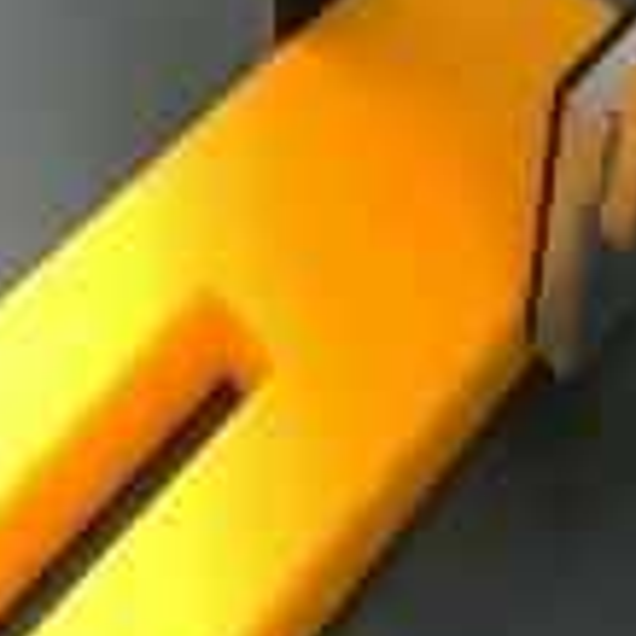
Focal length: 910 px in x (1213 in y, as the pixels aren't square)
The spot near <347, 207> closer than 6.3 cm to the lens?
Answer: no
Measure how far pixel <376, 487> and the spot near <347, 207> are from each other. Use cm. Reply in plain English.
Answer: distance from pixel <376, 487> to the spot near <347, 207> is roughly 4 cm
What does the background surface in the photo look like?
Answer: The background is a plain, dark grey surface.
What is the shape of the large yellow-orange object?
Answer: It is a broad, flat form with a straight-sided slot that divides one end into two prongs.
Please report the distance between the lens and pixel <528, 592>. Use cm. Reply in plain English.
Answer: Relative to the camera, pixel <528, 592> sits at a depth of 13 cm.
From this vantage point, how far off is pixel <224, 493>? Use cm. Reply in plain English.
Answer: Along the camera's viewing axis, pixel <224, 493> is 13 cm out.
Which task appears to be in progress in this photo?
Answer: No particular task can be determined from this close view.
